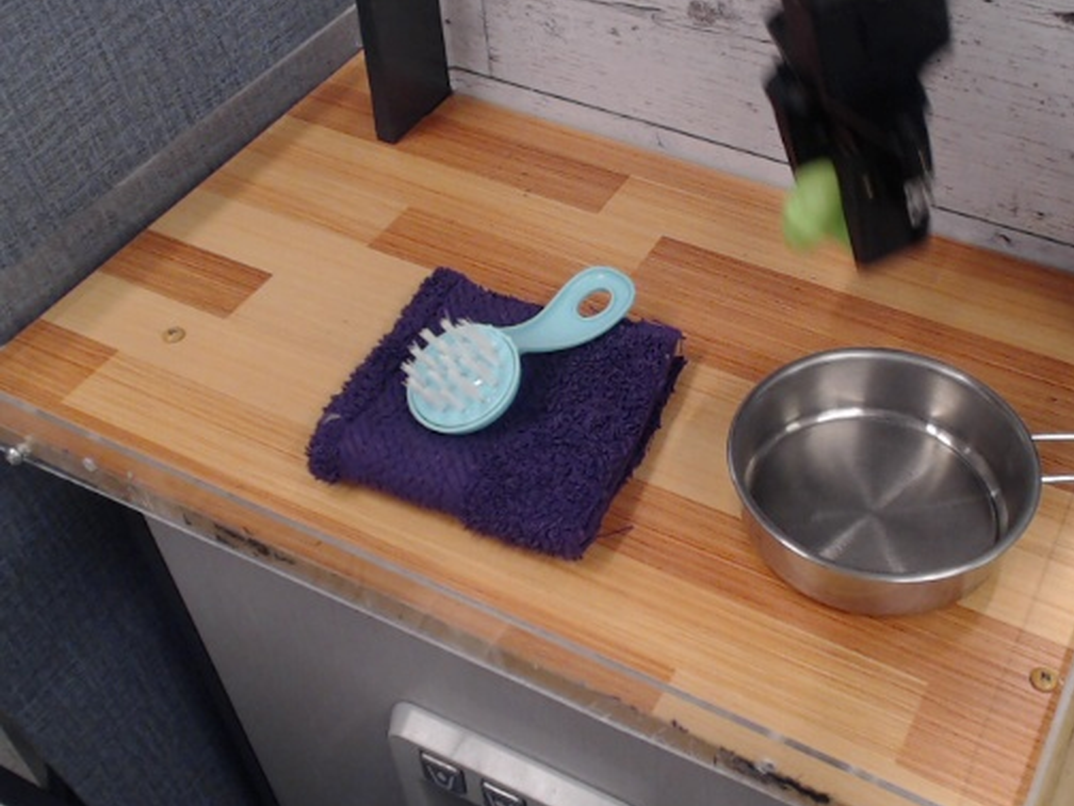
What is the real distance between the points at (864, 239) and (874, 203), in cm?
1.8
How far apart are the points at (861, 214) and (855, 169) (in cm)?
1.9
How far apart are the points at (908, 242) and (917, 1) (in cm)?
8.3
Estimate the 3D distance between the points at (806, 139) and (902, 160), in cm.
7.2
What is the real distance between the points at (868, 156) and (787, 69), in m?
0.069
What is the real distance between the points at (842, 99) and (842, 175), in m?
0.027
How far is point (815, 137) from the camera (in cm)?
47.2
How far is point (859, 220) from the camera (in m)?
0.433
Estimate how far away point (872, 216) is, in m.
0.429
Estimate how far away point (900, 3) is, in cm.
41.1
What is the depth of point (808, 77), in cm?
43.0
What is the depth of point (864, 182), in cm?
41.9
